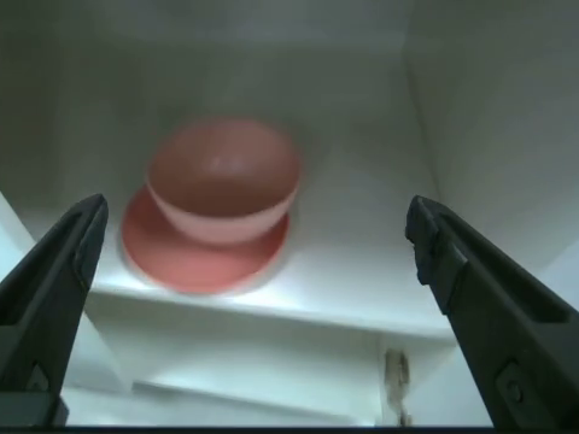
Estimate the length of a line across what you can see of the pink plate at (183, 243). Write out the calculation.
True size ≈ 14.9 cm
Endpoints: (121, 232), (271, 260)
Apparent size = √((271 − 121)² + (260 − 232)²) = 153 px
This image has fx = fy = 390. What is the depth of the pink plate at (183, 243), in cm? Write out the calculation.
Depth = focal length × true size / apparent size = 390 × 14.9 / 153 = 38.0 cm
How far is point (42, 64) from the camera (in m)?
0.601
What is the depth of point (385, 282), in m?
0.360
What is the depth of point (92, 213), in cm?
11.5
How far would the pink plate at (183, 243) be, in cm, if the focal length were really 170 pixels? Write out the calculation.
Depth = focal length × true size / apparent size = 170 × 14.9 / 153 = 16.6 cm
